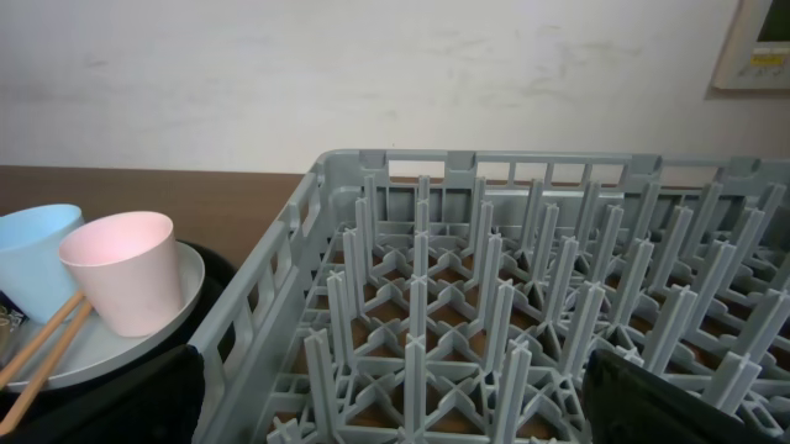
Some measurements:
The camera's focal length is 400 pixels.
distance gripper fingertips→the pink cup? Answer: 28.8 centimetres
